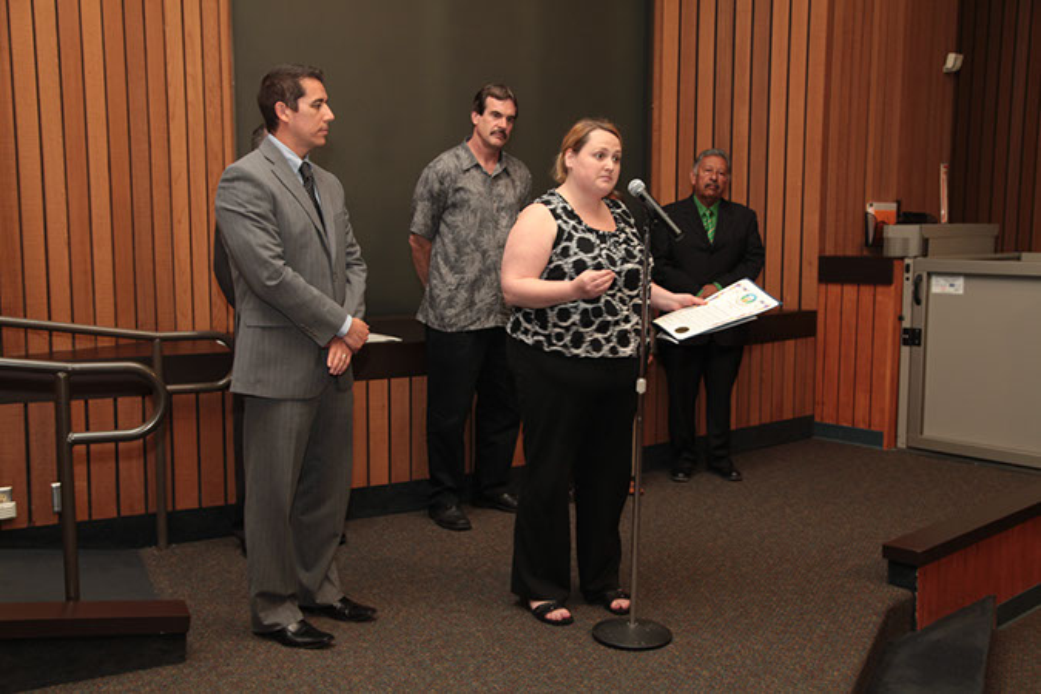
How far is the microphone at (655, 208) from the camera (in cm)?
255.9
